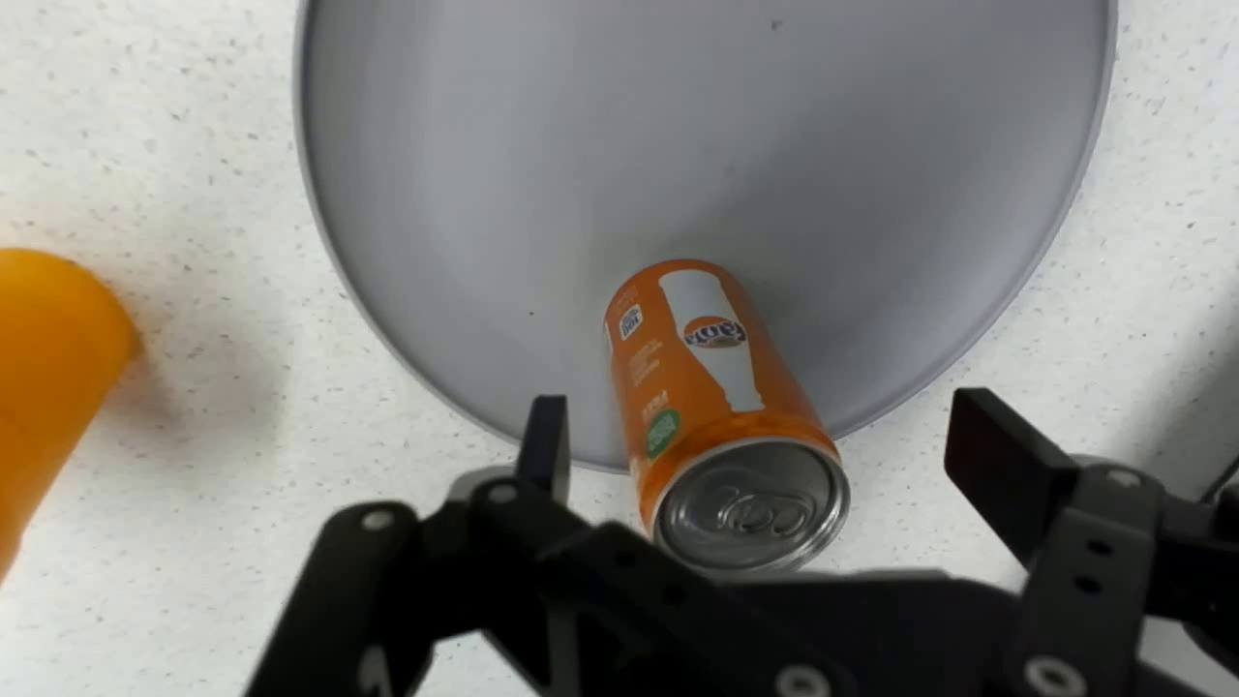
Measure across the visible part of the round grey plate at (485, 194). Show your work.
Physical size ≈ 26.3 cm
Opposite edges: (321, 235), (1054, 235)
Apparent size = 1054 - 321 = 733 px
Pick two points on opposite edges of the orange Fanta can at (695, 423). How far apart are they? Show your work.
Physical size ≈ 5.3 cm
Opposite edges: (623, 439), (806, 399)
Apparent size = √((806 - 623)² + (439 - 399)²) = 187 px
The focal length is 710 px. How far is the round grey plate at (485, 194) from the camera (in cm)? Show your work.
Distance from the camera = focal length · physical size / apparent size = 710 · 26.3 / 733 = 25.5 cm
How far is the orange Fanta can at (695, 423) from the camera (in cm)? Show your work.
Distance from the camera = focal length · physical size / apparent size = 710 · 5.3 / 187 = 20.1 cm
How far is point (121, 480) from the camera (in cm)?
27.7
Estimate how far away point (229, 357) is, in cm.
25.8
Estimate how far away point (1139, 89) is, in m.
0.259
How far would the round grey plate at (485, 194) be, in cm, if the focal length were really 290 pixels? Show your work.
Distance from the camera = focal length · physical size / apparent size = 290 · 26.3 / 733 = 10.4 cm
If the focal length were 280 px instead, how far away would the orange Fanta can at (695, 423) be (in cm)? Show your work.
Distance from the camera = focal length · physical size / apparent size = 280 · 5.3 / 187 = 7.9 cm
